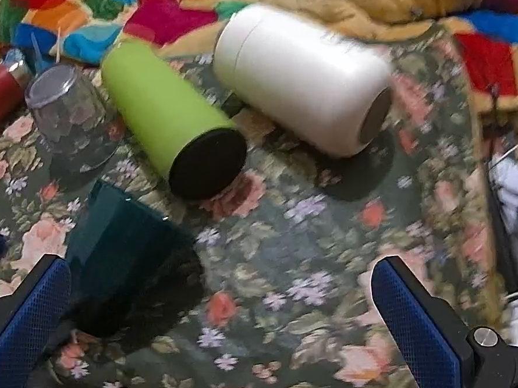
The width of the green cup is 5.9 centimeters.
